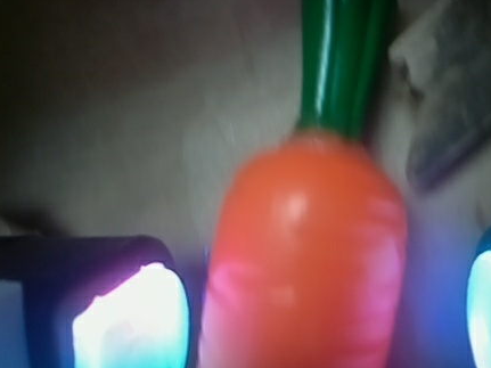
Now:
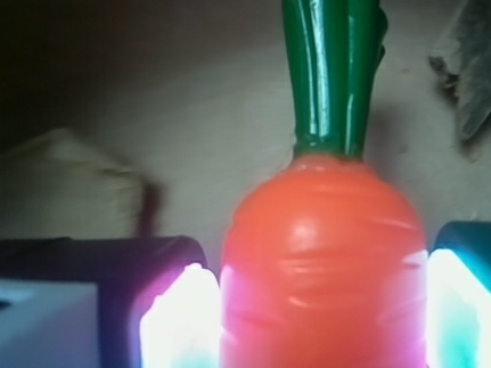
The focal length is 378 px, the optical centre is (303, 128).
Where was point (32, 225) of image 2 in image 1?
out of view
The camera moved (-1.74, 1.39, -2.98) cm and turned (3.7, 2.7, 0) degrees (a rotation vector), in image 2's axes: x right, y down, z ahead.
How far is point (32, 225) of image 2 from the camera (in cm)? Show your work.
In image 1: out of view, so can't triangulate
Depth ≈ 10.6 cm
